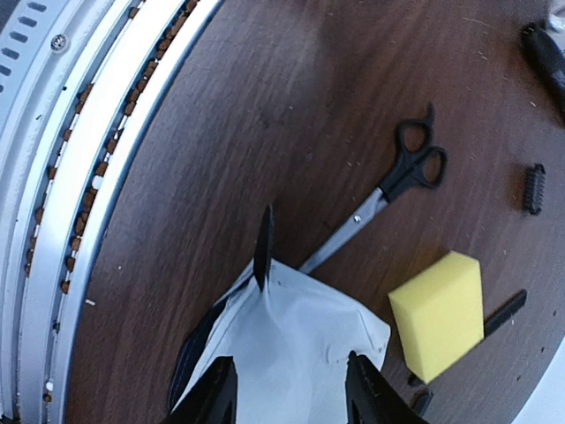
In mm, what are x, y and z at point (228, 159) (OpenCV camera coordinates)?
(-32, -28, 162)

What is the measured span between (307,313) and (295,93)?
0.416 ft

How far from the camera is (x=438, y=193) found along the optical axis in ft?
0.675

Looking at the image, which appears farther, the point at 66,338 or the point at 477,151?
the point at 477,151

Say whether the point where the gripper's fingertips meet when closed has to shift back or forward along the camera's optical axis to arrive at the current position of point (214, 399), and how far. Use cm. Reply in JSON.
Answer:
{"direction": "back", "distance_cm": 2.4}

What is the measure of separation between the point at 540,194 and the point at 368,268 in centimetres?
21.6

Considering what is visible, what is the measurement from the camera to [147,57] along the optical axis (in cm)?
14.1

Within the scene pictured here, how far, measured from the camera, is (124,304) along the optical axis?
0.157 meters

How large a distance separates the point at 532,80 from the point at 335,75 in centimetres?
25.2

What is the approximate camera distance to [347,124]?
0.583 ft

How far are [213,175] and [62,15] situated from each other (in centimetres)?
14.2

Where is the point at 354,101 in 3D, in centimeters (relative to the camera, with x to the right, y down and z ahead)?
(4.2, -6.8, 17.7)

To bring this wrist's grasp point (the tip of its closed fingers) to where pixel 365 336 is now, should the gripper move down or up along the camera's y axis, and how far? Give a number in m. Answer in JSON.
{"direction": "down", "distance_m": 0.025}

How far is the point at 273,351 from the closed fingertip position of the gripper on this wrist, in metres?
0.073

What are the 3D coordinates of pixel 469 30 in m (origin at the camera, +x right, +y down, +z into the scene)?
(0.159, -0.157, 0.195)

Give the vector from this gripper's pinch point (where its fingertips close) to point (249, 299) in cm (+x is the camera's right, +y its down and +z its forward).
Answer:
(-2.2, -0.6, 6.5)

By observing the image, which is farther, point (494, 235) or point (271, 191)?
point (494, 235)

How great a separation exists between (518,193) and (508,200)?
0.020 m

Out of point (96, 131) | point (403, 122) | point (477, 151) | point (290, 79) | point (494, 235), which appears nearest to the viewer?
point (96, 131)

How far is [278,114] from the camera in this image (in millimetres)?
166

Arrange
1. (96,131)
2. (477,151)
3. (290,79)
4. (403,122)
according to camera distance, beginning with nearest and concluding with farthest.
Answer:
(96,131), (290,79), (403,122), (477,151)

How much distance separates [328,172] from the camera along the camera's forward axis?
17.9cm

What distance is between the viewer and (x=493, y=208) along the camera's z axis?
0.228 meters

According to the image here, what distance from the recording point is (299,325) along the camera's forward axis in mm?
162

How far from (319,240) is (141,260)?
0.352ft

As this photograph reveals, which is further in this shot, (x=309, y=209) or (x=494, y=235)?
(x=494, y=235)

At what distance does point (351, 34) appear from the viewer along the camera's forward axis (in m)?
0.169
